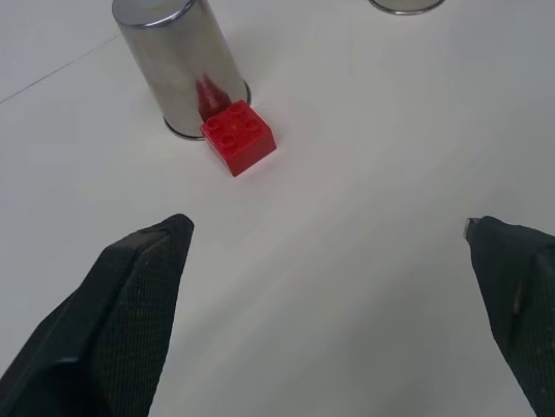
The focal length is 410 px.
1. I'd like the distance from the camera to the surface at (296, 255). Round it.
9 inches from the camera.
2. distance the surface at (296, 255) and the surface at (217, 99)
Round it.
approx 4 inches
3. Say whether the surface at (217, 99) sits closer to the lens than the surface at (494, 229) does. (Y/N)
N
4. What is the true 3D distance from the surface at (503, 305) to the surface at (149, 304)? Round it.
Best guess: 3 inches.
